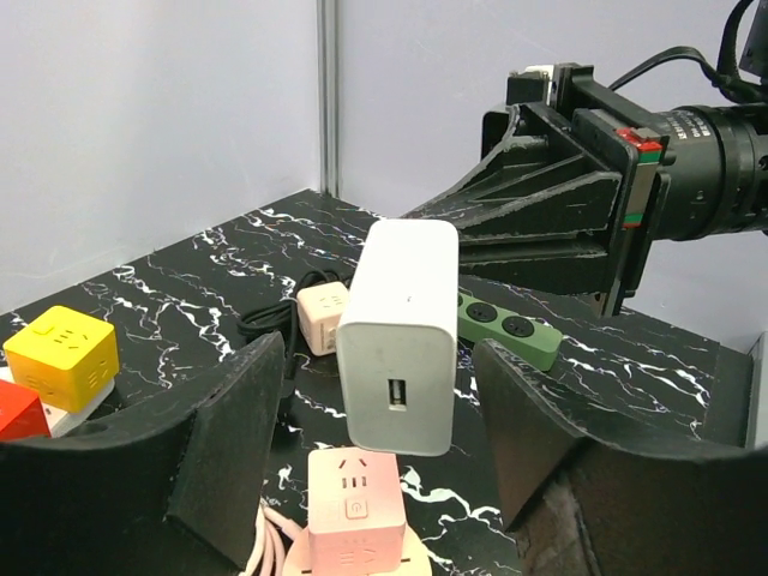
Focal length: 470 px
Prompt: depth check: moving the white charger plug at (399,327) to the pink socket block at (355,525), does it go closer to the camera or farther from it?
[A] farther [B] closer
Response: [A] farther

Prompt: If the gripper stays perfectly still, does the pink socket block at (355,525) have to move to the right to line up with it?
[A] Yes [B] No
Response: [A] Yes

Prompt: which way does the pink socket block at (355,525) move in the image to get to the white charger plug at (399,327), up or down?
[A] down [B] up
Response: [B] up

